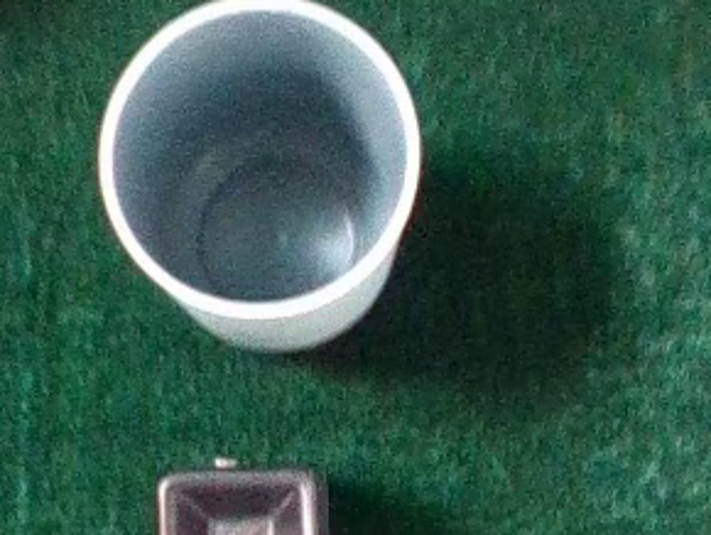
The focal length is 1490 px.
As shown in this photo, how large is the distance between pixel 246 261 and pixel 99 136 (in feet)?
0.191

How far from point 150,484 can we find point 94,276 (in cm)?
6.3

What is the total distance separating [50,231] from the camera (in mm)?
435

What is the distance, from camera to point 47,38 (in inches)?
17.48

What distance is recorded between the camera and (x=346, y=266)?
0.433 m

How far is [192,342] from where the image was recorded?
0.431 meters

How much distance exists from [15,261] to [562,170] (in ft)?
0.531

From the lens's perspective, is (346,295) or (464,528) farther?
(464,528)

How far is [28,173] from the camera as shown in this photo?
43.7 centimetres

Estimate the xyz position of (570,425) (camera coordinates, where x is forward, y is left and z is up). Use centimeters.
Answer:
(43.0, -6.1, -4.5)

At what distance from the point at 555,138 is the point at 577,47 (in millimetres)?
28

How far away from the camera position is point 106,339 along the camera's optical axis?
1.412 ft

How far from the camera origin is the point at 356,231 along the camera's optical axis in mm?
432

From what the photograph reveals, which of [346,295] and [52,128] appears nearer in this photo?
[346,295]

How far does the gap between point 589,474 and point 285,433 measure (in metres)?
0.087

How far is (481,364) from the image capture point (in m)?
0.432

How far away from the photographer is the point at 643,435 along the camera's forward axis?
0.430 meters

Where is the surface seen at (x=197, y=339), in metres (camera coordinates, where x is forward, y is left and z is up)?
(0.431, 0.046, -0.021)

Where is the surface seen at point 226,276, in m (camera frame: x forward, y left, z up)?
(0.432, 0.037, -0.002)

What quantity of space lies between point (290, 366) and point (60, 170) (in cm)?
9.0

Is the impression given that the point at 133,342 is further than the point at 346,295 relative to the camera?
Yes
